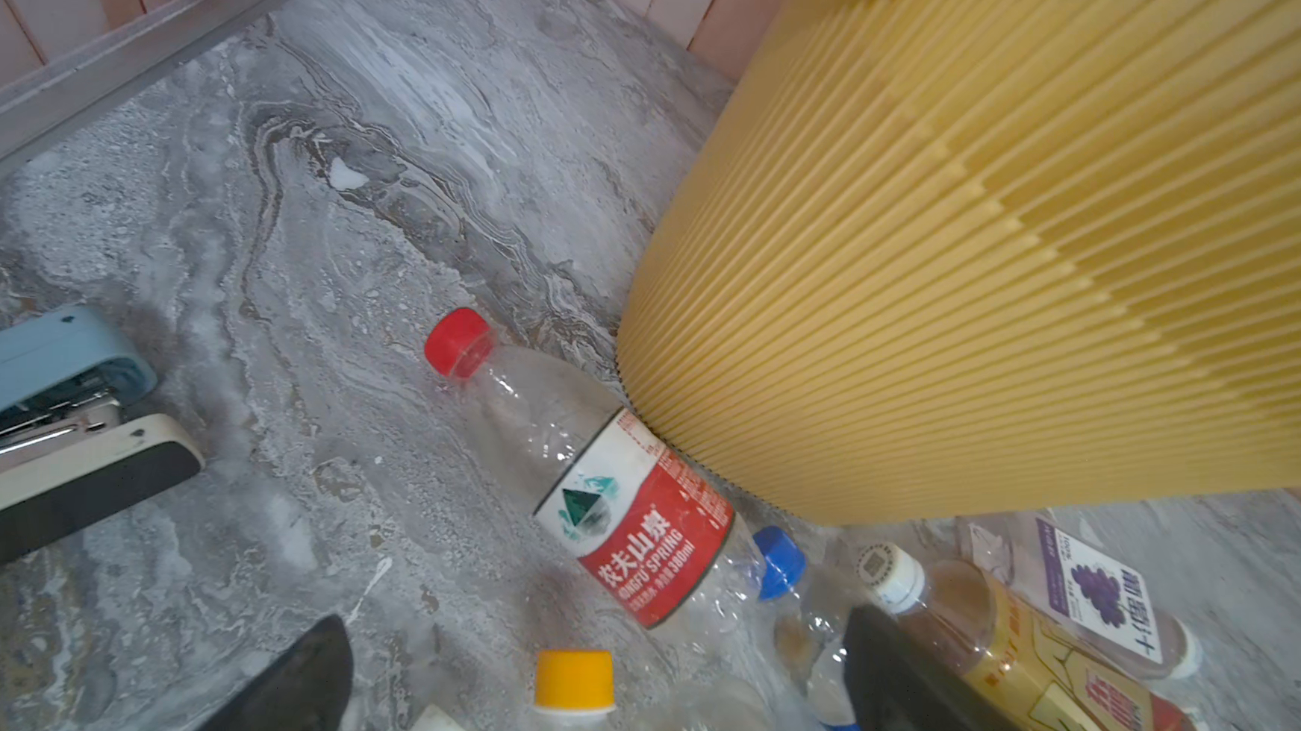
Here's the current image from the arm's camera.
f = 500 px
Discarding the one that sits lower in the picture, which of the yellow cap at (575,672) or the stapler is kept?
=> the stapler
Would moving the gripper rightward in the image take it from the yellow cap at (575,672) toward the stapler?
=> no
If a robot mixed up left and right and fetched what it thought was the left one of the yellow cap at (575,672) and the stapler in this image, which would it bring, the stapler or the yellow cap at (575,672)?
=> the yellow cap
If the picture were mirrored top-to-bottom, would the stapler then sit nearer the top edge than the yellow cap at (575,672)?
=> no
